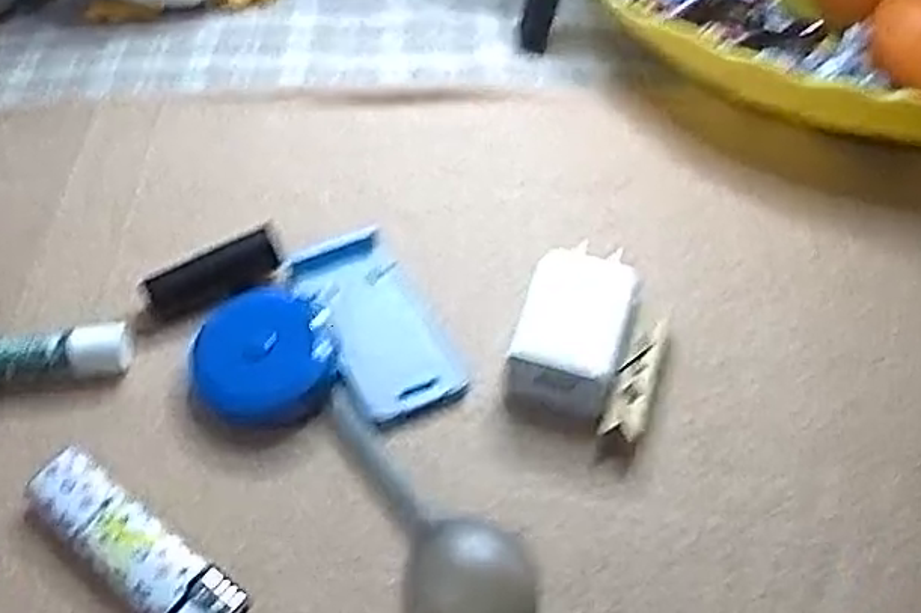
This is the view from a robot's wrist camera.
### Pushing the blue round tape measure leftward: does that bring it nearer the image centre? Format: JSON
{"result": "no"}

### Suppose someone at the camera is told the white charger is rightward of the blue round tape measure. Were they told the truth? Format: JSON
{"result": "yes"}

